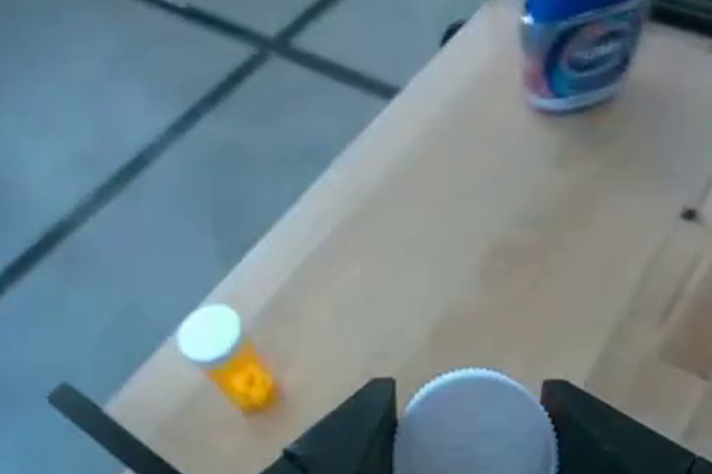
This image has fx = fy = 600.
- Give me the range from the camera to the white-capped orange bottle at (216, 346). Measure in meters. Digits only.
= 0.242
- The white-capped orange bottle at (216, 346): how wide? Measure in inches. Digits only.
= 0.9
